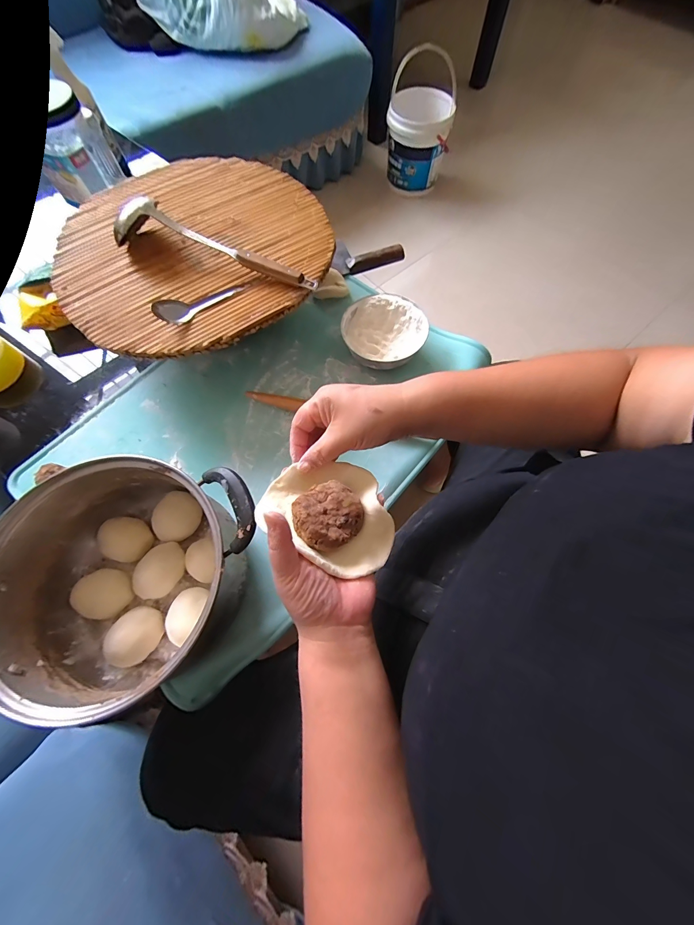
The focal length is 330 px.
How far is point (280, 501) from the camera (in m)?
0.267
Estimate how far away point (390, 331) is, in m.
0.556
